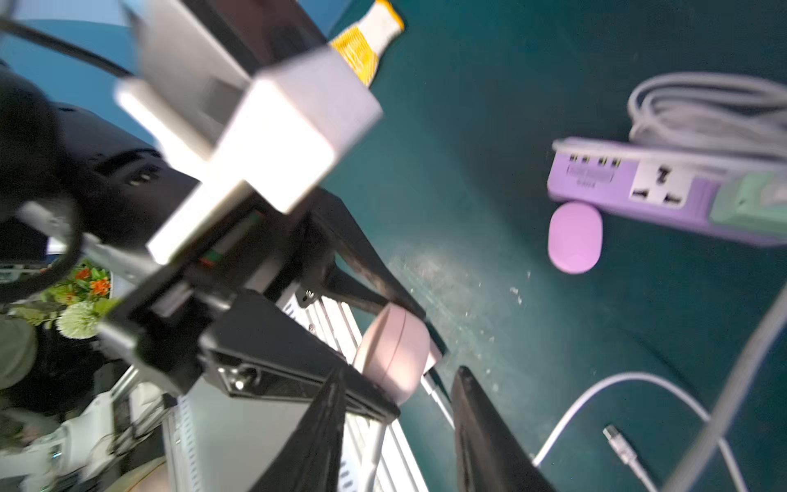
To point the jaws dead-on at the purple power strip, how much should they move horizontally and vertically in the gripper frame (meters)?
right by 0.169m; up by 0.014m

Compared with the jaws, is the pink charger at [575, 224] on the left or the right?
right

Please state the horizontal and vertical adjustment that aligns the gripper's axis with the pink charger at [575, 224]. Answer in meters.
right by 0.164m; down by 0.021m

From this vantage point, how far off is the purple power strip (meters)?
0.248m

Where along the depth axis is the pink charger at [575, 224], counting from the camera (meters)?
0.252m

